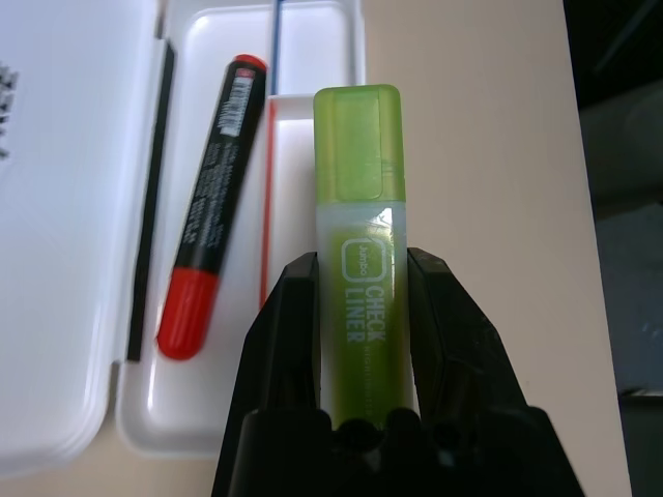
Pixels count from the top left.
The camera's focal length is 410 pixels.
Is the marker at (212, 254) nearer to the camera than the green highlighter at (358, 177), or the other way round?
[A] the marker
[B] the green highlighter
[B]

From where this photo was taken, how far away is pixel (13, 260)?
[A] 26.0 centimeters
[B] 52.8 centimeters
[C] 12.8 centimeters
[D] 6.3 centimeters
[C]

Could you estimate how far pixel (361, 339) is from the camera?
[A] 21.6 centimeters
[B] 89.9 centimeters
[C] 10.6 centimeters
[D] 44.1 centimeters
[C]

what depth is pixel (186, 223) at
[A] 24.9 centimeters
[B] 9.4 centimeters
[C] 15.3 centimeters
[D] 5.8 centimeters
[C]

depth of pixel (384, 358)
[A] 19.6 centimeters
[B] 5.7 centimeters
[C] 3.0 centimeters
[D] 10.5 centimeters
[D]

